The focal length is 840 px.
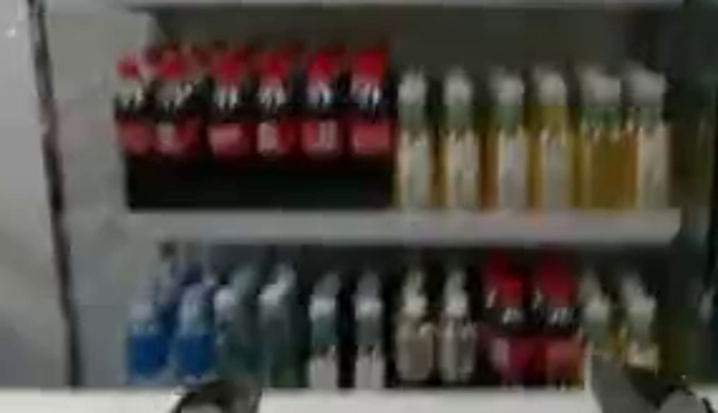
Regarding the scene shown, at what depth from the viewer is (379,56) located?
4.260ft

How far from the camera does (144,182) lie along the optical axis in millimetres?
1348

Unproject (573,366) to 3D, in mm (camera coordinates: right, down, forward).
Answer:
(339, 252, 1296)

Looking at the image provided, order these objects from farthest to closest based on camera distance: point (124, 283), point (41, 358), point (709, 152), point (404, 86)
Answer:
1. point (41, 358)
2. point (124, 283)
3. point (404, 86)
4. point (709, 152)

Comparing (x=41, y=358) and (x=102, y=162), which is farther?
(x=41, y=358)

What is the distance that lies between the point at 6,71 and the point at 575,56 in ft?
4.043

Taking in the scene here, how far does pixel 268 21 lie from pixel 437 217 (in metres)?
0.555

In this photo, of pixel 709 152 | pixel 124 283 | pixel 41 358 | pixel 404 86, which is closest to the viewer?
pixel 709 152

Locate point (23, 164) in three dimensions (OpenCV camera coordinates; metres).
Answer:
(-0.755, -0.094, 1.937)

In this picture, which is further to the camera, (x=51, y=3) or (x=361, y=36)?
(x=361, y=36)

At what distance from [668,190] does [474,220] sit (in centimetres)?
30.1

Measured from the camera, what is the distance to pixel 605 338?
1278mm

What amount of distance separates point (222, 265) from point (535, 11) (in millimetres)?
739

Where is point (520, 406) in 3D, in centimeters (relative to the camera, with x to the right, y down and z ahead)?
(10.7, 13.2, 54.4)

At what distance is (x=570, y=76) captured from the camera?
4.293 ft

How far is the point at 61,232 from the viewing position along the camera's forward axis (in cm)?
122.3

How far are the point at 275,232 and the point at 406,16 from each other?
522mm

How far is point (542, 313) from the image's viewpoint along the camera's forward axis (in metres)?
1.288

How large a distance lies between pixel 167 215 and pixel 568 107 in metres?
0.634

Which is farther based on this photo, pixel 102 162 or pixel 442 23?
pixel 442 23

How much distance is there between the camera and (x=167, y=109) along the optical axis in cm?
129.3

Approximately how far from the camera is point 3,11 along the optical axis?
185.8cm

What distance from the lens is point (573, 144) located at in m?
1.244
